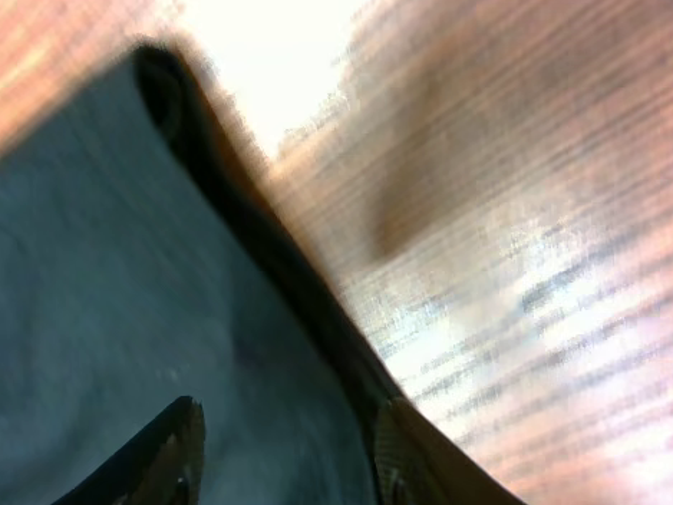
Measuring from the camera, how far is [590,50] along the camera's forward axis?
0.097 meters

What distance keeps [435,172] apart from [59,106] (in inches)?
3.71

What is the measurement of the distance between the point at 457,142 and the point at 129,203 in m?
0.084

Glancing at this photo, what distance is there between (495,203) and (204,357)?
0.096 meters

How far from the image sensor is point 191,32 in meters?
0.101

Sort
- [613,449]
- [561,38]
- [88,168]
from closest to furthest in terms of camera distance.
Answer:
[561,38] < [88,168] < [613,449]

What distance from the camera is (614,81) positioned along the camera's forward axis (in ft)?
0.324

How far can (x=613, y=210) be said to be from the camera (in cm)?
11.0

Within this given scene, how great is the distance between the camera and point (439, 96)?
0.337ft

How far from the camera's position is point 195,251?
0.126m

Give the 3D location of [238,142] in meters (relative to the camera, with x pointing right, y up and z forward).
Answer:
(-0.024, 0.027, 0.111)

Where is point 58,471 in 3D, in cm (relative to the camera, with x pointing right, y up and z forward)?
(-11.3, -8.9, 17.8)

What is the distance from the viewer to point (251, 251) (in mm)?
124

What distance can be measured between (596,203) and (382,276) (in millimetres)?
51

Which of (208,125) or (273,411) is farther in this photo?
(273,411)

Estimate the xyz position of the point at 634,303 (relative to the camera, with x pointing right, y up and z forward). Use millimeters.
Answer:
(71, -12, 119)

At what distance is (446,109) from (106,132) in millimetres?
82

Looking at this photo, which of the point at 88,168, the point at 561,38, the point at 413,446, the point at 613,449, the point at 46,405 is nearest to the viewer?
the point at 413,446

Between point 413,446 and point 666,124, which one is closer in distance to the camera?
point 413,446

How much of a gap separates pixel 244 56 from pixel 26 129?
63mm

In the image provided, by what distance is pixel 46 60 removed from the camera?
106 mm

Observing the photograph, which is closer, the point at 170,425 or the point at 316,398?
the point at 170,425

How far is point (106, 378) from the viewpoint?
0.152 meters
